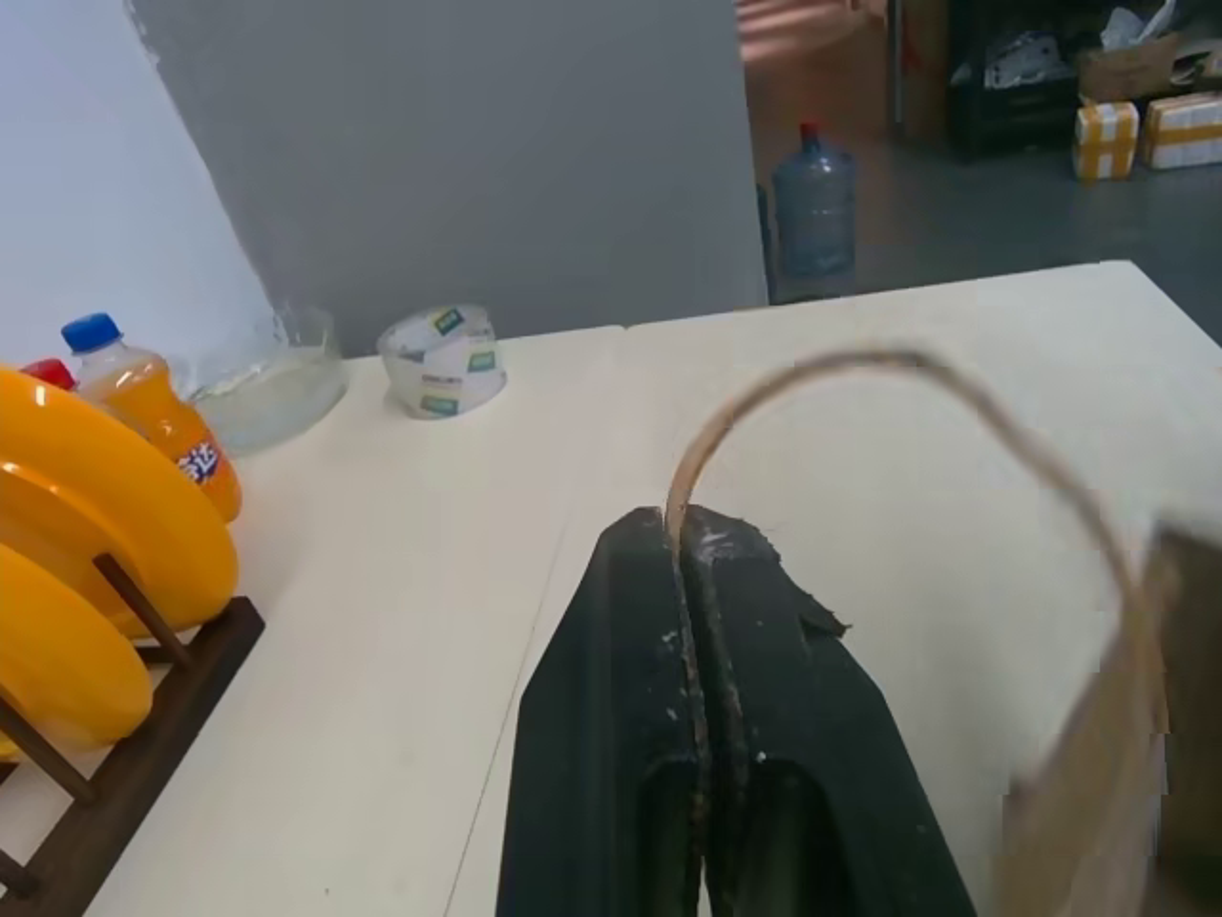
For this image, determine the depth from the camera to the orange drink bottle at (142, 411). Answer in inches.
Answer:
~18.2 in
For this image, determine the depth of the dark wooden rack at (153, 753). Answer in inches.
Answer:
~13.5 in
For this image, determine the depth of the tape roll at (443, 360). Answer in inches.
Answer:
~22.1 in
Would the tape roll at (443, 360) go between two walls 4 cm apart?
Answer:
no
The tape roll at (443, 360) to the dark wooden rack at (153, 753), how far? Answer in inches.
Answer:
~12.5 in
